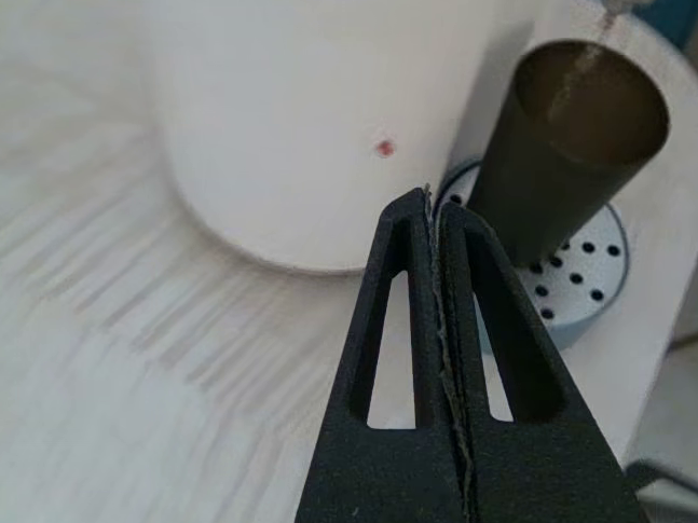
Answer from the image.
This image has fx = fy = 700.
farther from viewpoint point (428, 10) vs point (562, 222): Point (562, 222)
point (84, 477) depth value: 36.9 cm
point (110, 386) distance from lens: 39.6 cm
depth at point (170, 424): 38.7 cm
